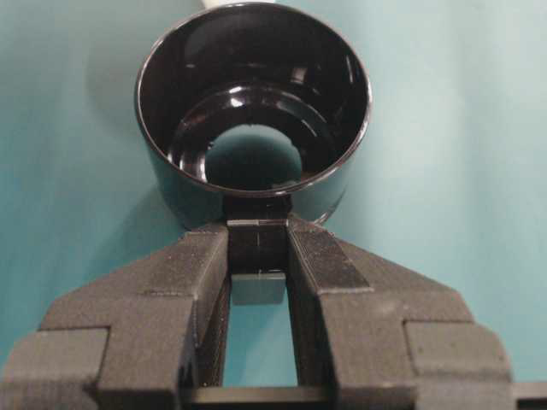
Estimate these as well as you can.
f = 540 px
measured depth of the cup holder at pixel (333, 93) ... 18.6 centimeters
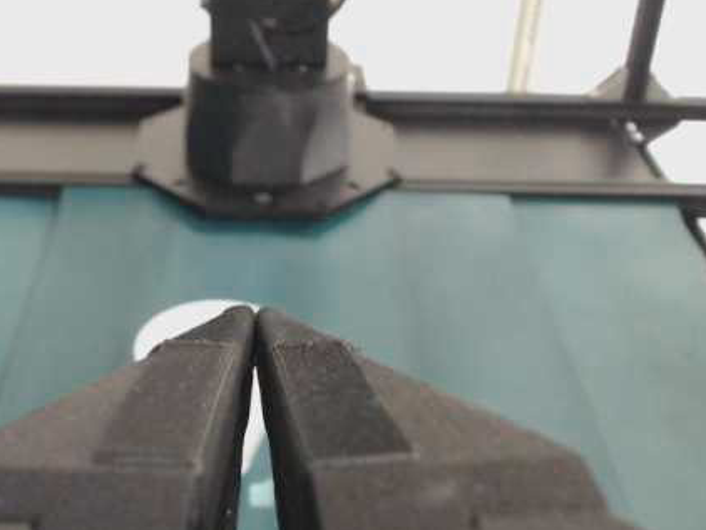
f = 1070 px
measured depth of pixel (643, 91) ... 100.4 centimeters
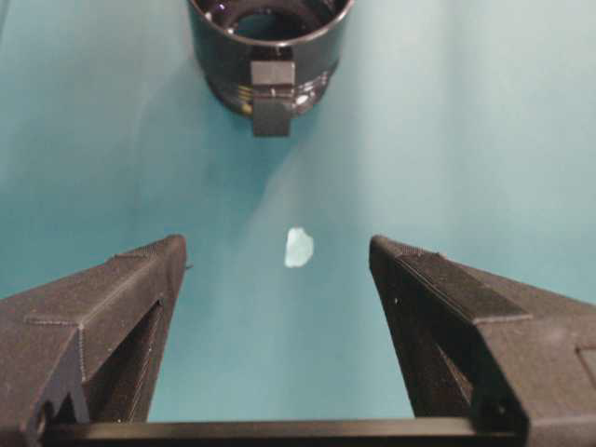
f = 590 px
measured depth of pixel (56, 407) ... 8.7 centimeters
